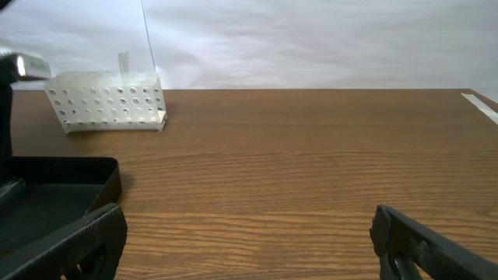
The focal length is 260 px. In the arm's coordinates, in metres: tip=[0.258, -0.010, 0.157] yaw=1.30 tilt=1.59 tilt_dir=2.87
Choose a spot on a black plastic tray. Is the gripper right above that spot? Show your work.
Black plastic tray: pixel (58, 164)
Spot straight below the gripper: below the image
Offset right in the image ≈ -0.264 m
Offset up in the image ≈ 0.179 m
Image right, in the arm's axes = (cos(yaw), sin(yaw)) = (cos(1.30), sin(1.30)) = (0.267, 0.964)
Image up, in the arm's axes = (-sin(yaw), cos(yaw)) = (-0.964, 0.267)
Move = offset right × image right + offset up × image up = -0.264 × (0.267, 0.964) + 0.179 × (-0.964, 0.267) = (-0.243, -0.207) m
Goal = tip + move = (0.258, -0.010) + (-0.243, -0.207) = (0.015, -0.217) m
Length of the move = √((-0.243)² + (-0.207)²) = 0.319 m
Lined up (within 0.02 m)? 0.319 ≥ 0.02, so no
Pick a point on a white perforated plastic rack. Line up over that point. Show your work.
White perforated plastic rack: pixel (106, 103)
Spot straight below the gripper: below the image
Offset right in the image ≈ -0.269 m
Offset up in the image ≈ 0.320 m
Image right, in the arm's axes = (cos(yaw), sin(yaw)) = (cos(1.30), sin(1.30)) = (0.267, 0.964)
Image up, in the arm's axes = (-sin(yaw), cos(yaw)) = (-0.964, 0.267)
Move = offset right × image right + offset up × image up = -0.269 × (0.267, 0.964) + 0.320 × (-0.964, 0.267) = (-0.380, -0.174) m
Goal = tip + move = (0.258, -0.010) + (-0.380, -0.174) = (-0.122, -0.184) m
Length of the move = √((-0.380)² + (-0.174)²) = 0.418 m
Already lined up (within 0.02 m)? 0.418 ≥ 0.02, so no
